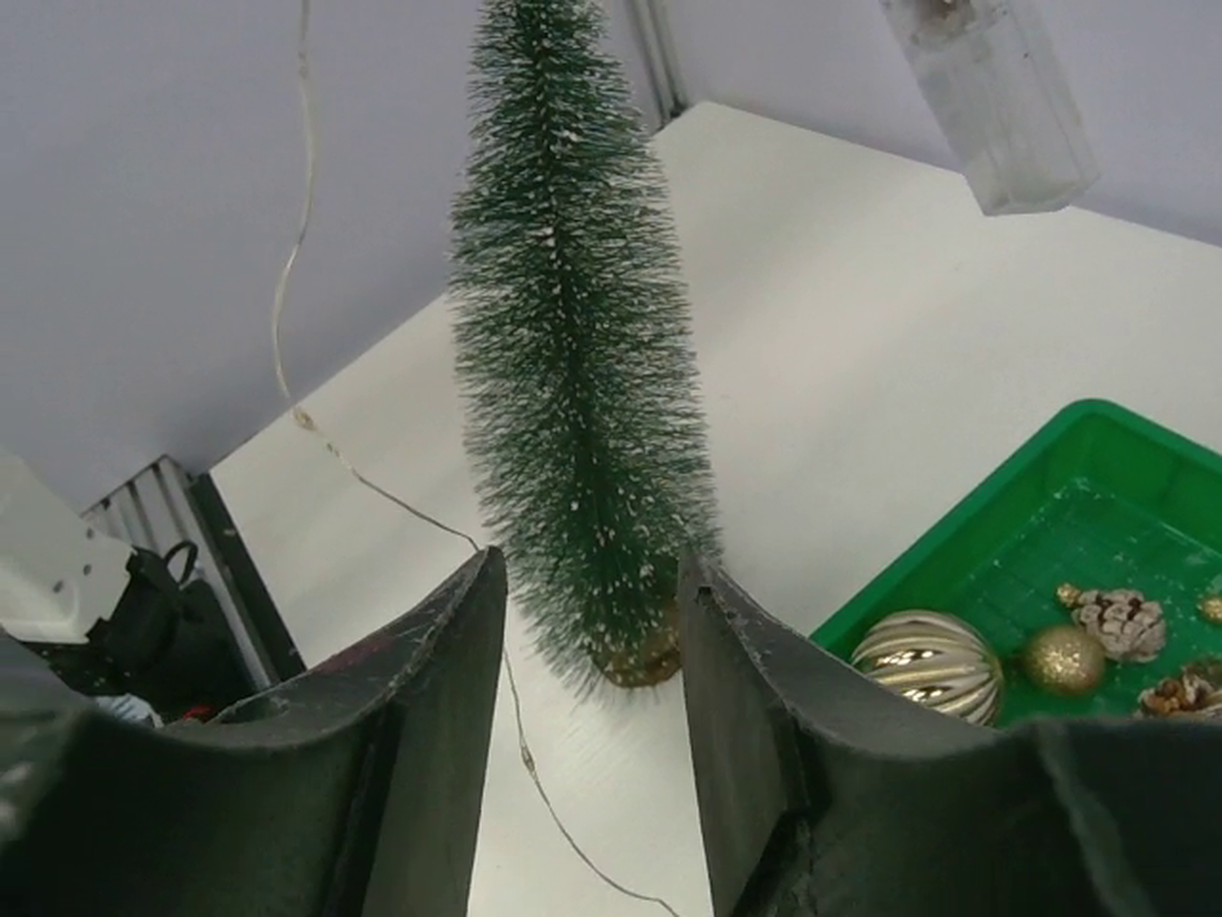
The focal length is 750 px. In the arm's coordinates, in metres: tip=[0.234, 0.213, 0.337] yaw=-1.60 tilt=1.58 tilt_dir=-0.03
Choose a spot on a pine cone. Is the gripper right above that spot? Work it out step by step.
Pine cone: pixel (1127, 621)
Spot straight below the gripper: (778, 894)
Offset right in the image ≈ 0.199 m
Offset up in the image ≈ 0.104 m
Image right, in the arm's axes = (cos(yaw), sin(yaw)) = (cos(-1.60), sin(-1.60)) = (-0.029, -1.000)
Image up, in the arm's axes = (-sin(yaw), cos(yaw)) = (1.000, -0.029)
Move = offset right × image right + offset up × image up = 0.199 × (-0.029, -1.000) + 0.104 × (1.000, -0.029) = (0.098, -0.202) m
New position = tip + move = (0.234, 0.213) + (0.098, -0.202) = (0.332, 0.011) m
Distance to move = √(0.098² + (-0.202)²) = 0.225 m
Lined up (within 0.02 m)? 0.225 ≥ 0.02, so no
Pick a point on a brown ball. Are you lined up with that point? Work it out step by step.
Brown ball: pixel (1062, 658)
Spot straight below the gripper: (778, 894)
Offset right in the image ≈ 0.163 m
Offset up in the image ≈ 0.091 m
Image right, in the arm's axes = (cos(yaw), sin(yaw)) = (cos(-1.60), sin(-1.60)) = (-0.029, -1.000)
Image up, in the arm's axes = (-sin(yaw), cos(yaw)) = (1.000, -0.029)
Move = offset right × image right + offset up × image up = 0.163 × (-0.029, -1.000) + 0.091 × (1.000, -0.029) = (0.086, -0.166) m
New position = tip + move = (0.234, 0.213) + (0.086, -0.166) = (0.320, 0.047) m
Distance to move = √(0.086² + (-0.166)²) = 0.187 m
Lined up (within 0.02 m)? 0.187 ≥ 0.02, so no
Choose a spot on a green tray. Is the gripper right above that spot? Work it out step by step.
Green tray: pixel (1110, 501)
Spot straight below the gripper: (778, 894)
Offset right in the image ≈ 0.232 m
Offset up in the image ≈ 0.196 m
Image right, in the arm's axes = (cos(yaw), sin(yaw)) = (cos(-1.60), sin(-1.60)) = (-0.029, -1.000)
Image up, in the arm's axes = (-sin(yaw), cos(yaw)) = (1.000, -0.029)
Move = offset right × image right + offset up × image up = 0.232 × (-0.029, -1.000) + 0.196 × (1.000, -0.029) = (0.189, -0.238) m
New position = tip + move = (0.234, 0.213) + (0.189, -0.238) = (0.423, -0.025) m
Distance to move = √(0.189² + (-0.238)²) = 0.304 m
Lined up (within 0.02 m)? 0.304 ≥ 0.02, so no
